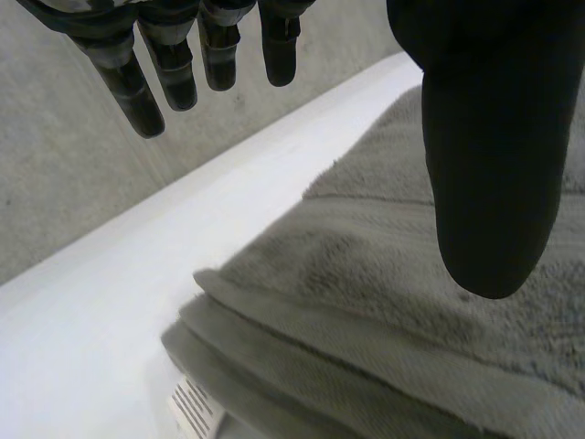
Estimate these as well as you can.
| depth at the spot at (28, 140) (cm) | 52.9 |
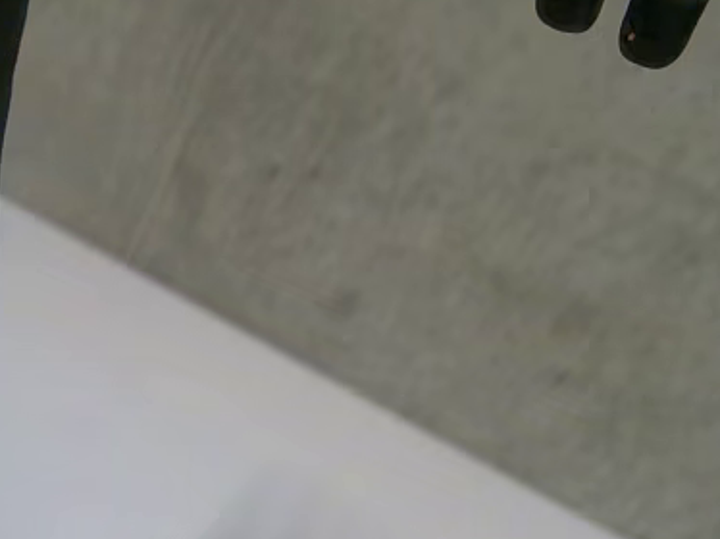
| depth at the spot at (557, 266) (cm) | 65.5 |
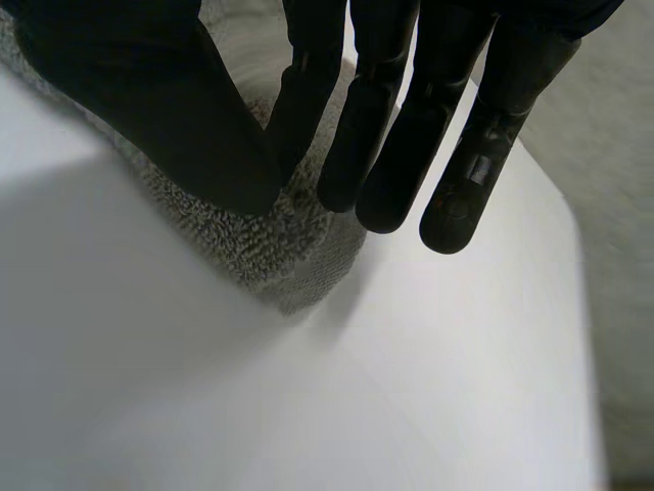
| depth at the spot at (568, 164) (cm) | 57.6 |
